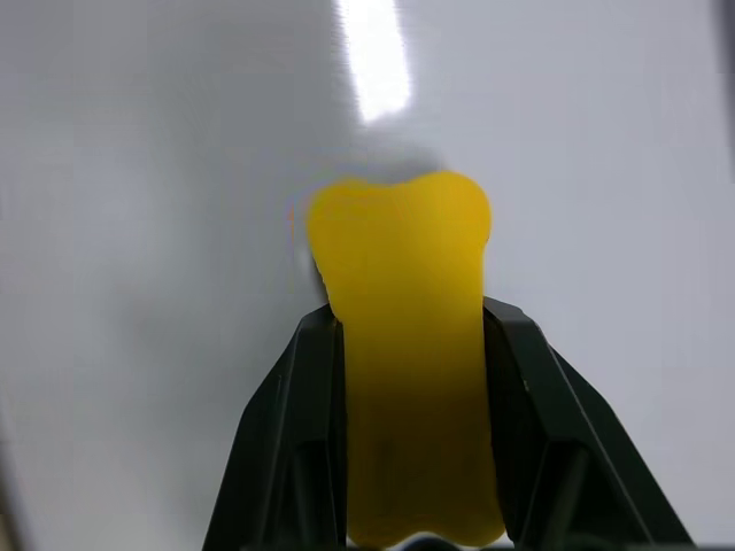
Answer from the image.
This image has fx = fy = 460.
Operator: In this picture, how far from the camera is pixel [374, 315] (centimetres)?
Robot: 8.1cm
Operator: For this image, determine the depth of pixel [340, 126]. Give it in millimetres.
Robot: 104mm
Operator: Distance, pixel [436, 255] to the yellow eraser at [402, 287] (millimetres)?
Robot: 9mm
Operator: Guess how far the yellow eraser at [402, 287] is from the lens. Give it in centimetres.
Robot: 8.2cm
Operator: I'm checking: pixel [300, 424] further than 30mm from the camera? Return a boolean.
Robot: true
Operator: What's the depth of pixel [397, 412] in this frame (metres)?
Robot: 0.080m
